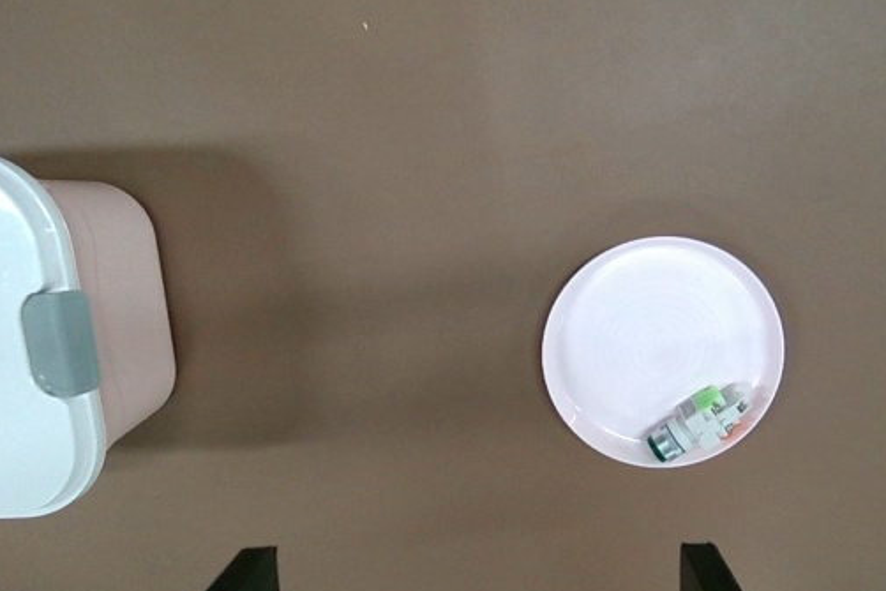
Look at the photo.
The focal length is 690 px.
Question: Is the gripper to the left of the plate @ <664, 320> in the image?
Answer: Yes.

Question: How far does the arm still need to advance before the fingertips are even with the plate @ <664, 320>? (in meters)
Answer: 0.376 meters.

